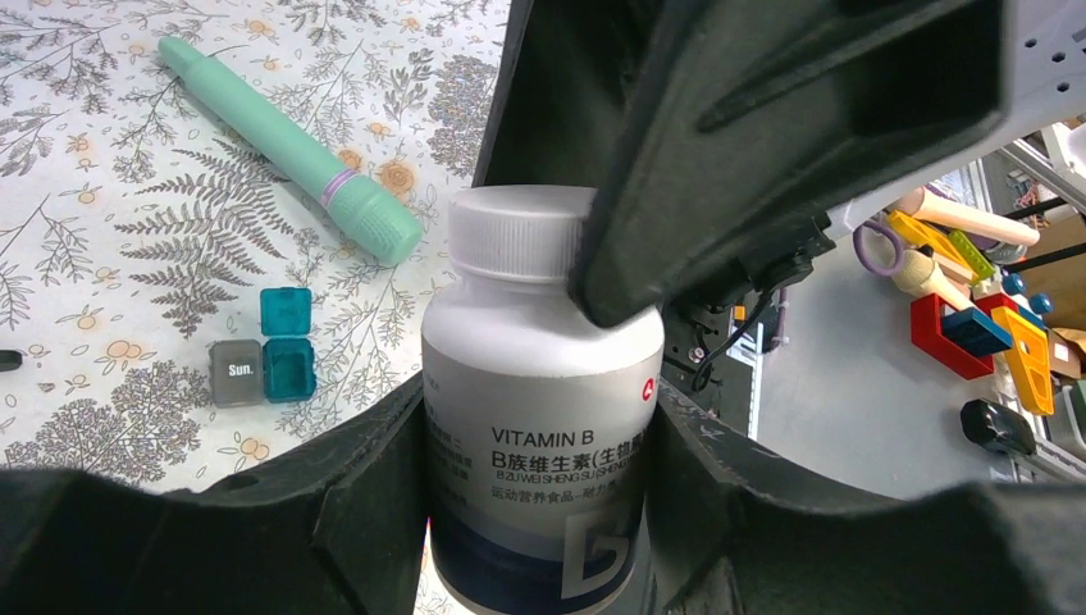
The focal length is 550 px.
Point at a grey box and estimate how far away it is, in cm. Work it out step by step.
Location: (236, 355)
Edge pixels: (235, 340), (238, 405)
Size in the image = √((238 - 235)² + (405 - 340)²) = 65 px
Actual size ≈ 4.0 cm
Depth = focal length × actual size / size in the image = 550 × 4.0 / 65 = 33.8 cm
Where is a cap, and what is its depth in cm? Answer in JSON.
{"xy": [514, 223], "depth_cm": 9.2}
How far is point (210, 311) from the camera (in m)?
0.36
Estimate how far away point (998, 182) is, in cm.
102.0
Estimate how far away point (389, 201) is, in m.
0.40
